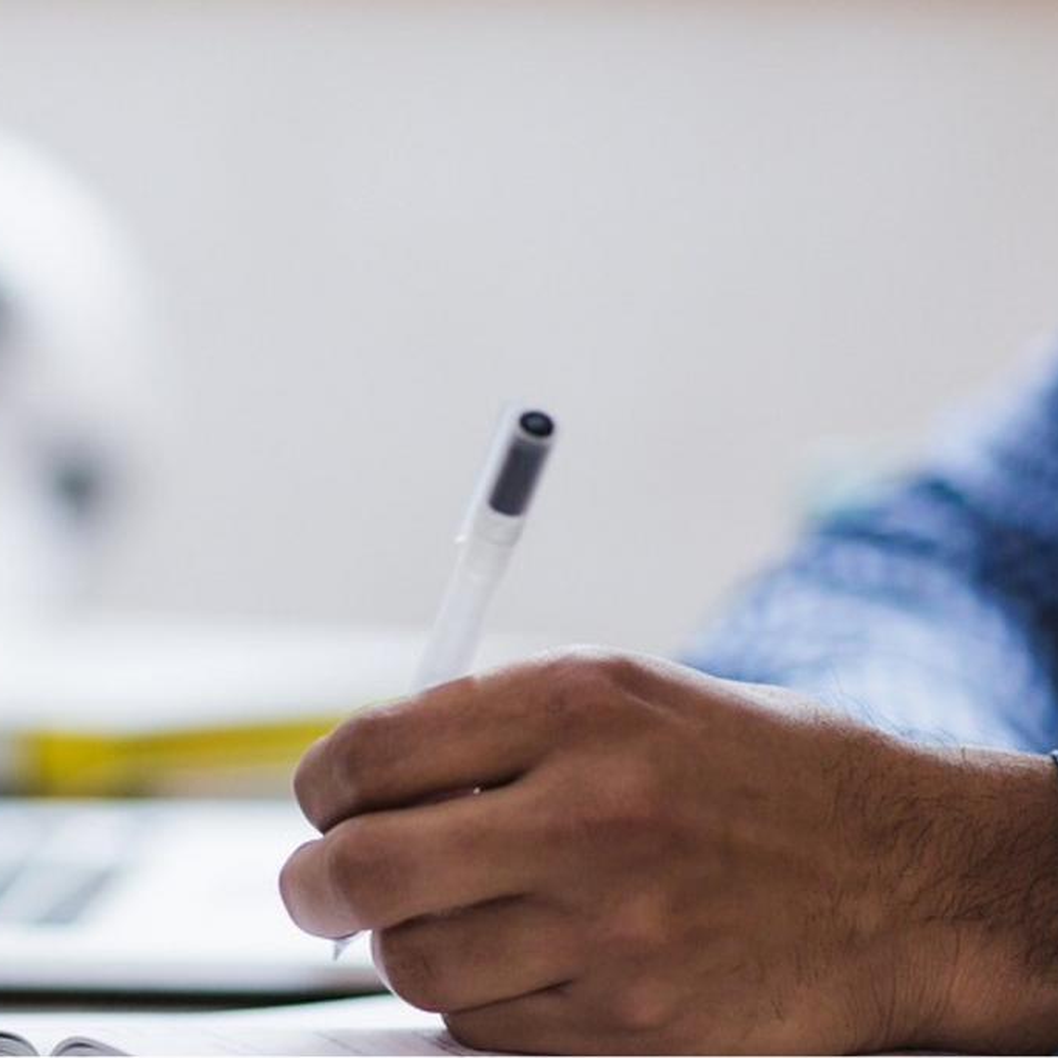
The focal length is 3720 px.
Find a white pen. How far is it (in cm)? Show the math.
Position in the image: (486, 551)
Edges: (337, 955), (532, 409)
Span in the image = √((532 − 337)² + (955 − 409)²) = 580 px
True span ≈ 14.5 cm
Distance from the camera = focal length × true span / span in the image = 3720 × 14.5 / 580 = 93.0 cm
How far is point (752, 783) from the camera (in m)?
0.908
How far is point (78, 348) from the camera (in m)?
1.802
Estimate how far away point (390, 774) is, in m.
0.900
